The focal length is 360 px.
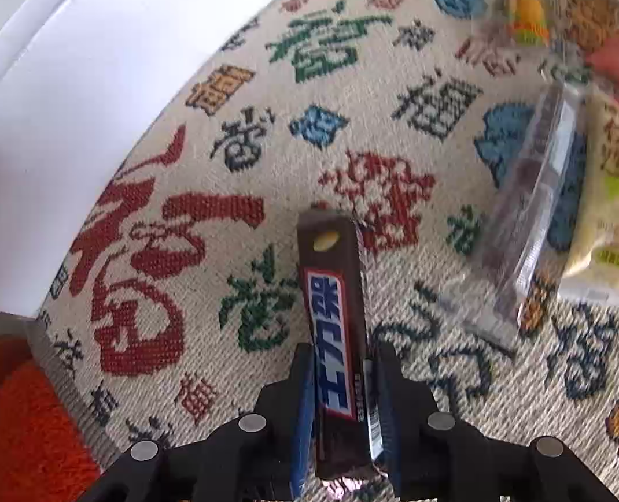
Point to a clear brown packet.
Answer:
(530, 204)

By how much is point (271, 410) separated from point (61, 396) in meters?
0.17

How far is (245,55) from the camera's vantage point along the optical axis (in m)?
0.19

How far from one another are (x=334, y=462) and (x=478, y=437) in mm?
56

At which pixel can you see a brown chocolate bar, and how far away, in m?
(331, 297), 0.116 m

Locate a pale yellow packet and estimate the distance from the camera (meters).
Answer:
[614,204], 0.094 meters

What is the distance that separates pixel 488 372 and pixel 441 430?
0.169ft

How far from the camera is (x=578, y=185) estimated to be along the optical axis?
0.12m

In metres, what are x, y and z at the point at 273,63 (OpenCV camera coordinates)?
(-0.022, -0.106, 0.182)

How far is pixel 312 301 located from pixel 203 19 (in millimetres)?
180

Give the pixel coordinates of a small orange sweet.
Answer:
(525, 16)

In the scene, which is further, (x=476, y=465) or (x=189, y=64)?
(x=189, y=64)

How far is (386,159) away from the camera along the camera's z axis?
0.14 meters

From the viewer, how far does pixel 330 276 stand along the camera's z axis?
0.12 meters

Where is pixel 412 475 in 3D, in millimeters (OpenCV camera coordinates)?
(21, 48, 63)

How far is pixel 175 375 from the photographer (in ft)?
0.48

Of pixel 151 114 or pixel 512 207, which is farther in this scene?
pixel 151 114

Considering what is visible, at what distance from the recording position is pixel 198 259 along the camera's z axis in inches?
6.19

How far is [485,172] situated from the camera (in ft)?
0.43

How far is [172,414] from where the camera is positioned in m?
0.14
